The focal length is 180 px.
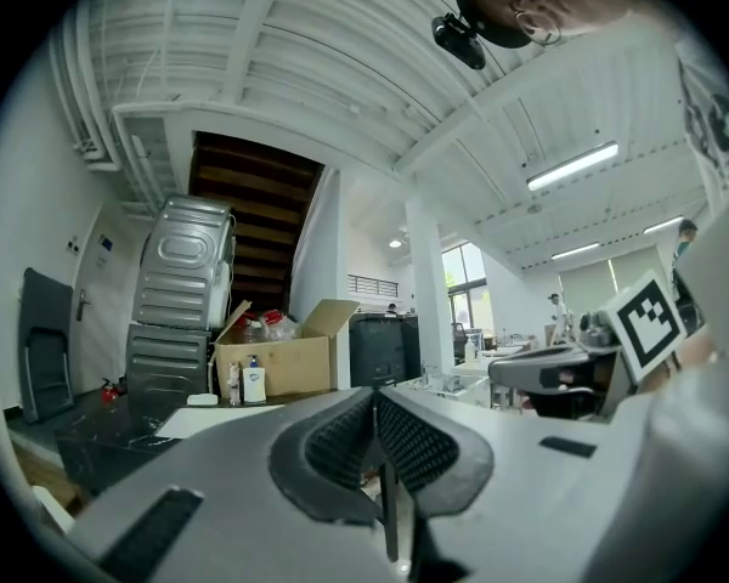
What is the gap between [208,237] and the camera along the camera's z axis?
0.923 m

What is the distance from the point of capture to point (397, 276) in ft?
21.702

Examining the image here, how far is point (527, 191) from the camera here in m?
1.838

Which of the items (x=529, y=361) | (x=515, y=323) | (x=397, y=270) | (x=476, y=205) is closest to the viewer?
(x=529, y=361)

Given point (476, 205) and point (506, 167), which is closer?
point (506, 167)

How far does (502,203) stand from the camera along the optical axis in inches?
86.59

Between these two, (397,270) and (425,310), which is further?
(397,270)

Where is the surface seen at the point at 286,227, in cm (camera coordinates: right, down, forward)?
(-94.8, -77.3, 206.2)

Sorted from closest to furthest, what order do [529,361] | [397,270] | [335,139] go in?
1. [529,361]
2. [335,139]
3. [397,270]

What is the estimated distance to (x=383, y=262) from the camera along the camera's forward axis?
648.8cm

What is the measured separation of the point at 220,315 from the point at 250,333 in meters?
0.217

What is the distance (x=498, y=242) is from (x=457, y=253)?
8.563 feet

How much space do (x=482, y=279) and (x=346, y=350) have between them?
5853 mm

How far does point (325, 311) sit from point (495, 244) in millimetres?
3816

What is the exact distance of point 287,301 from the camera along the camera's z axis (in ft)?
8.826

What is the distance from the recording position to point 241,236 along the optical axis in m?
1.849

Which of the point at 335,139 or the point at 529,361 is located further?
the point at 335,139

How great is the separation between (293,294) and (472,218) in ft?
10.071

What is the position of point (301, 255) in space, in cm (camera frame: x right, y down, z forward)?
(-84.2, -48.4, 237.8)

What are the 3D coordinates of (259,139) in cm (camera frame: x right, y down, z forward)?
(-88.1, -127.1, 114.9)

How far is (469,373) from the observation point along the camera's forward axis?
1366mm

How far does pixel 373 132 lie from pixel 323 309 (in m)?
1.673

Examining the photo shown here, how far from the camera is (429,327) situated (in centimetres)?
156.5
